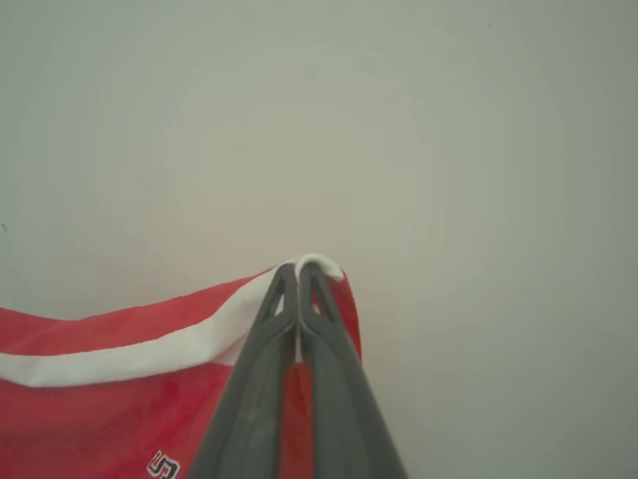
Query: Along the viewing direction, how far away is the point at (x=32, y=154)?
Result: 282 mm
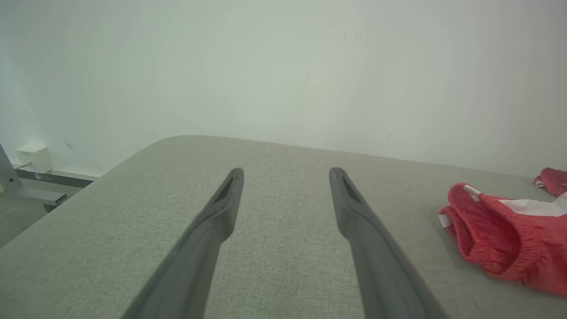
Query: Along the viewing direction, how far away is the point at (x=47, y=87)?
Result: 639 mm
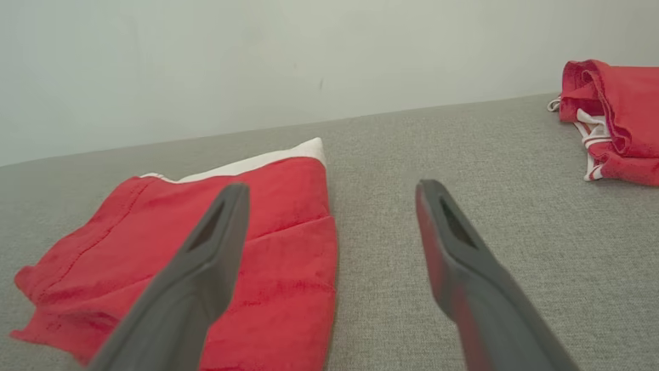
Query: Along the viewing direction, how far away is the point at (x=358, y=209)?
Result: 311 mm
